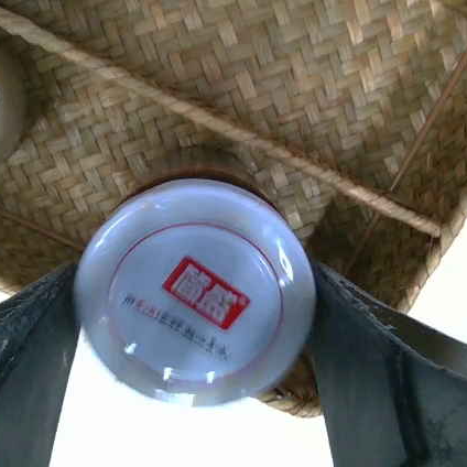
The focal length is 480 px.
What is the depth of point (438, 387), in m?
0.068
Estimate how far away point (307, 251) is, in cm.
22.3
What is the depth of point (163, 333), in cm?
11.6
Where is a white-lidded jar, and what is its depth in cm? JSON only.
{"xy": [197, 290], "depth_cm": 11.5}
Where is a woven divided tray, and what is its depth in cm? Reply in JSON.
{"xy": [350, 58], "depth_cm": 20.2}
